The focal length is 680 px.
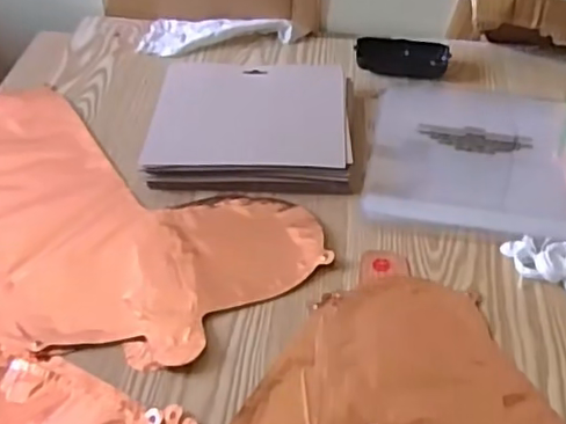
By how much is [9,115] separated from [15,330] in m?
0.292

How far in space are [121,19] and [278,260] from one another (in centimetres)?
48.2

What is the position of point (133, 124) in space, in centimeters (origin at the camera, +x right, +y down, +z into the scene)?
(-15.9, -9.6, 73.5)

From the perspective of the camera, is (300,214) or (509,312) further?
(300,214)

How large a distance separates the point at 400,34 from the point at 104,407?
0.583 meters

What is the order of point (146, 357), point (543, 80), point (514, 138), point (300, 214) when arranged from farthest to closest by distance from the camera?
point (543, 80)
point (514, 138)
point (300, 214)
point (146, 357)

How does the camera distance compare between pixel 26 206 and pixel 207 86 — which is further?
pixel 207 86

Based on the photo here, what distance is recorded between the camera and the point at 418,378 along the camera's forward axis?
0.506m

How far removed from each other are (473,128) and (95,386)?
444 millimetres

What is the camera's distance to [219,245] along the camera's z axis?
0.601 m

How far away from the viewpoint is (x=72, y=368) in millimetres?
523

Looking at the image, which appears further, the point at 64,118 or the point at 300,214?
the point at 64,118

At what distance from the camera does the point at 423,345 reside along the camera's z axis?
524mm

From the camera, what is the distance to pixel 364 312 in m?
0.548

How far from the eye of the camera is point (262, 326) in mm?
544

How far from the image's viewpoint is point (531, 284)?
22.04 inches

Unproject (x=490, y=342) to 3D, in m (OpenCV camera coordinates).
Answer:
(0.160, 0.099, 0.523)

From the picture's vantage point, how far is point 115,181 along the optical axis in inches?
26.27

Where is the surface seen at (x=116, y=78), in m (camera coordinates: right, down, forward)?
(-0.195, -0.160, 0.800)

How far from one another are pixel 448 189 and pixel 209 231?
23.1 centimetres

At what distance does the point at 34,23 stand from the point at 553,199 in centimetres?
87.7

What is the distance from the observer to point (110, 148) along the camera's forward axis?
700 millimetres

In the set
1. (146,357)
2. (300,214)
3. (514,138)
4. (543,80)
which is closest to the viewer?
(146,357)
